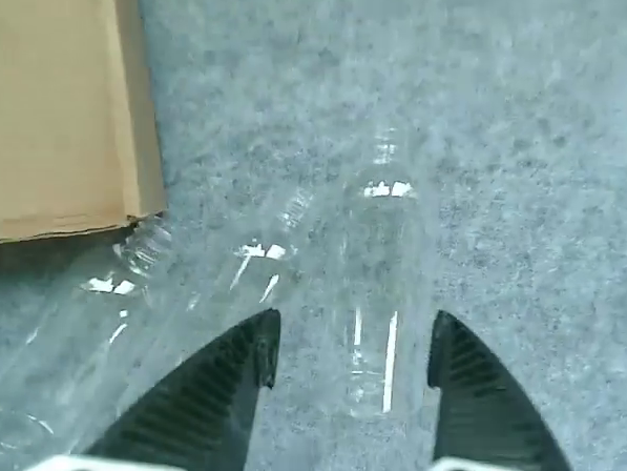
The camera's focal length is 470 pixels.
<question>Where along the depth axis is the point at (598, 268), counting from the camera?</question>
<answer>21.0 centimetres</answer>
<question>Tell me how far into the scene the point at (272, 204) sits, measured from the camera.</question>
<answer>20.1 centimetres</answer>
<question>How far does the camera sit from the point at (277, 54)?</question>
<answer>19.7 centimetres</answer>
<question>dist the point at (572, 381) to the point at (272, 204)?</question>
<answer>15.8 centimetres</answer>
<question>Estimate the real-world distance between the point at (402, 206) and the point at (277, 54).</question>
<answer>8.3 centimetres</answer>
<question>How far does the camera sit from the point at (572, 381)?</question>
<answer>21.6 centimetres</answer>
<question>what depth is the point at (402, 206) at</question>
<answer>20.4 centimetres</answer>
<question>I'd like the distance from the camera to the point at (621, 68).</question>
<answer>20.3 centimetres</answer>
